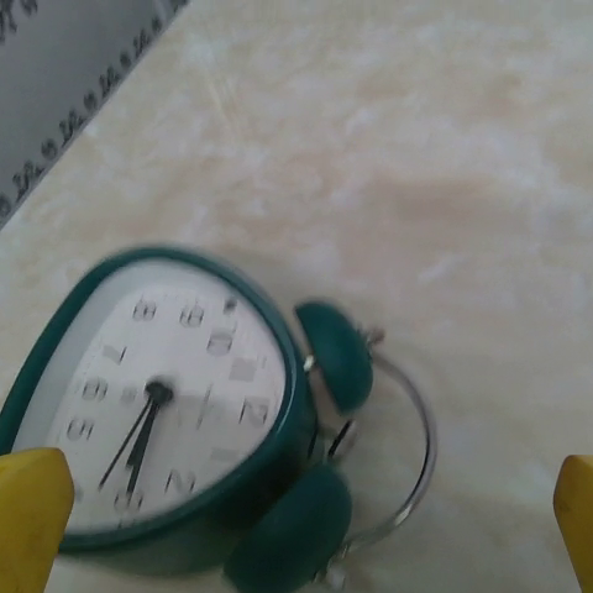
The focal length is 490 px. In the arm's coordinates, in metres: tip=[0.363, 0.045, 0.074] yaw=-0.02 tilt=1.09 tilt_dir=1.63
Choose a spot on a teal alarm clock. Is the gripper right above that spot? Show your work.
Teal alarm clock: pixel (156, 395)
Where the gripper would land: (326, 506)
Gap right in the picture ≈ -0.044 m
Gap up in the picture ≈ 0.026 m
Picture right, in the arm's axes = (cos(yaw), sin(yaw)) = (cos(-0.02), sin(-0.02)) = (1.000, -0.020)
Picture up, in the arm's axes = (-sin(yaw), cos(yaw)) = (0.020, 1.000)
Move = gap right × picture right + gap up × picture up = -0.044 × (1.000, -0.020) + 0.026 × (0.020, 1.000) = (-0.043, 0.027) m
New position = tip + move = (0.363, 0.045) + (-0.043, 0.027) = (0.320, 0.072) m
Length of the move = √((-0.043)² + 0.027²) = 0.051 m
Lined up (within 0.02 m)? 0.051 ≥ 0.02, so no
